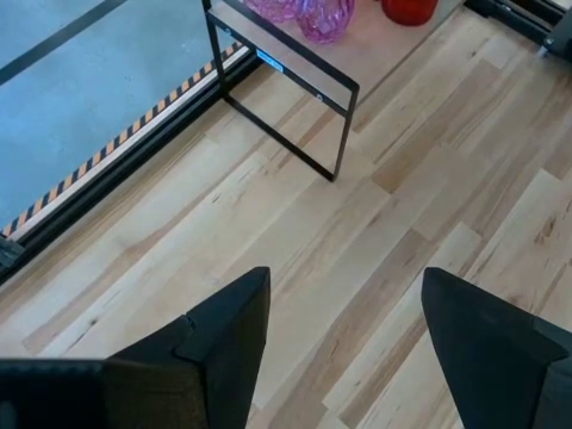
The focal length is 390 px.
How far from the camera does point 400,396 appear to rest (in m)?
0.411

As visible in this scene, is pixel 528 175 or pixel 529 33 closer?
pixel 528 175

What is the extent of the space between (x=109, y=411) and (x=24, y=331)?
509 millimetres

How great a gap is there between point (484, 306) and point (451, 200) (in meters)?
0.457

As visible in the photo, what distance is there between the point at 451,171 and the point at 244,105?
11.92 inches

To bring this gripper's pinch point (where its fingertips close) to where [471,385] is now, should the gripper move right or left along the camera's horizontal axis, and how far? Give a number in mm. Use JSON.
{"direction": "right", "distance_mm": 20}

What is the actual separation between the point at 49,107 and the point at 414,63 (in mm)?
1547

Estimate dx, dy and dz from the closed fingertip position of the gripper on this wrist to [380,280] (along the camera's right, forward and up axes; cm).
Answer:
(9.6, 35.1, -6.0)

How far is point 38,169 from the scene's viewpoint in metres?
1.508

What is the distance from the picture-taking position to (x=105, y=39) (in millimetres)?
1739

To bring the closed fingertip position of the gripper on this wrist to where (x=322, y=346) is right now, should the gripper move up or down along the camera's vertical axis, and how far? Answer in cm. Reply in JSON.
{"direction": "down", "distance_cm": 12.9}

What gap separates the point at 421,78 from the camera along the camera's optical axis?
0.571 metres

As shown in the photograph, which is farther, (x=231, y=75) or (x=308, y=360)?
(x=231, y=75)

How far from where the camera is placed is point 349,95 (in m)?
0.365

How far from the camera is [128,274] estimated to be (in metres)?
0.471

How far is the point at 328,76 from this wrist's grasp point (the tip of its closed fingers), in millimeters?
312

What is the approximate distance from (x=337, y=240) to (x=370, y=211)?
0.191ft

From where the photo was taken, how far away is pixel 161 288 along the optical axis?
1.524 feet

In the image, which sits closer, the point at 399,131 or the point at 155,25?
the point at 399,131

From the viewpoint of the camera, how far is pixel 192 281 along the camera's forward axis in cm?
46.6

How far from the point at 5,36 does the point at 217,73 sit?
1.723 metres

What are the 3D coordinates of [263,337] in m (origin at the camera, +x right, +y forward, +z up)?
(-0.005, 0.099, -0.032)

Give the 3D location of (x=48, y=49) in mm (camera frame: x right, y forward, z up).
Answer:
(-1007, 1721, 703)

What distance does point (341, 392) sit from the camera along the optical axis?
1.363 ft

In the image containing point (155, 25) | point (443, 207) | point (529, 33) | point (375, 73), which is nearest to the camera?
point (375, 73)

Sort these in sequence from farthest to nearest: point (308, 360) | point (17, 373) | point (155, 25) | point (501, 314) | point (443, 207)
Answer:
point (155, 25) → point (443, 207) → point (308, 360) → point (501, 314) → point (17, 373)

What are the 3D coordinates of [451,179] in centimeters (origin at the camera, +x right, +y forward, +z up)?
(22.4, 50.7, 4.8)
